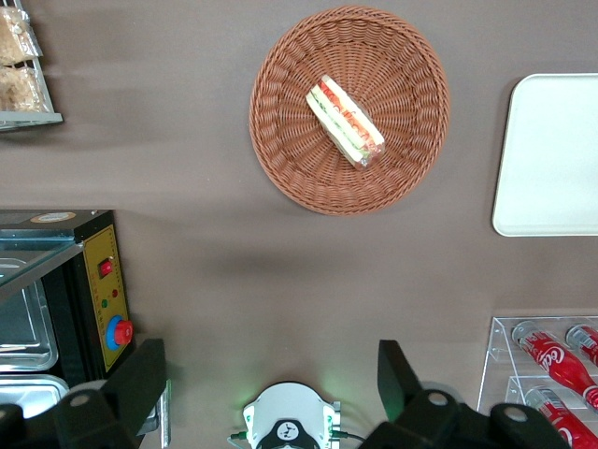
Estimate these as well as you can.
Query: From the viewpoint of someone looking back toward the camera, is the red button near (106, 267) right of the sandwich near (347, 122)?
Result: yes
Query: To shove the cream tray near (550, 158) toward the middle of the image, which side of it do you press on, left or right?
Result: right
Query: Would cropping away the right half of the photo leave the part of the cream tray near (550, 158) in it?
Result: no
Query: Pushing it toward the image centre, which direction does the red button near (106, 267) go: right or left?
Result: right
